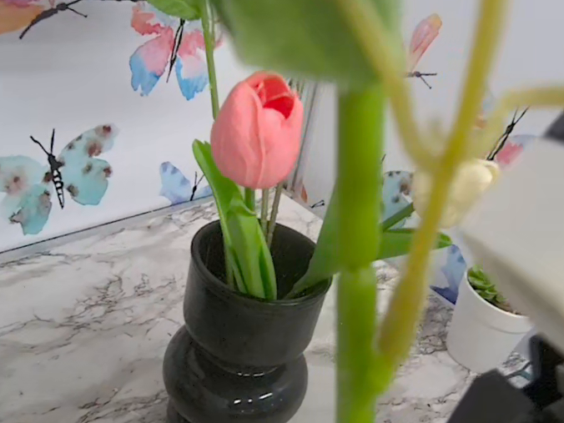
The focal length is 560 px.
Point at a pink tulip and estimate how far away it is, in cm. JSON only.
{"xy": [259, 119], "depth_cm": 20.2}
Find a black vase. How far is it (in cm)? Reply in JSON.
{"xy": [236, 352], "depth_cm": 34.8}
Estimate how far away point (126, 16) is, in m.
0.578
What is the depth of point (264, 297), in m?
0.331
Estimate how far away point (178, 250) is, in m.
0.658
